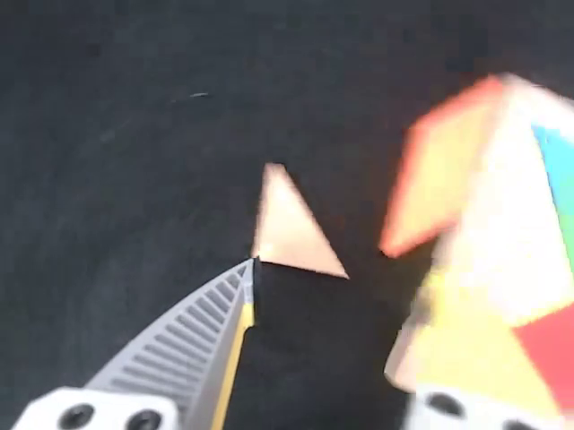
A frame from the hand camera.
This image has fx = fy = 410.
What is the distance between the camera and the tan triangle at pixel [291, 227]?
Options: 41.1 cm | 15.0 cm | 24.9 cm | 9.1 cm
15.0 cm
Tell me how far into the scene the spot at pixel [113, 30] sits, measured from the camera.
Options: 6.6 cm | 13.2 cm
13.2 cm
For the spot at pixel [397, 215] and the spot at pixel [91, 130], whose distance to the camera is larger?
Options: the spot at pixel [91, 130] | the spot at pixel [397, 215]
the spot at pixel [397, 215]
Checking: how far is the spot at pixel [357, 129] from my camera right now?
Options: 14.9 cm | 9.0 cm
14.9 cm
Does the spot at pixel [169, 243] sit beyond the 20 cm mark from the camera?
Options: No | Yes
No
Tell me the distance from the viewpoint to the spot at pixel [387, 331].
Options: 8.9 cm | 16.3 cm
16.3 cm
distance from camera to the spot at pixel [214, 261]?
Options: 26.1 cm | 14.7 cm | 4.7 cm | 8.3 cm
14.7 cm
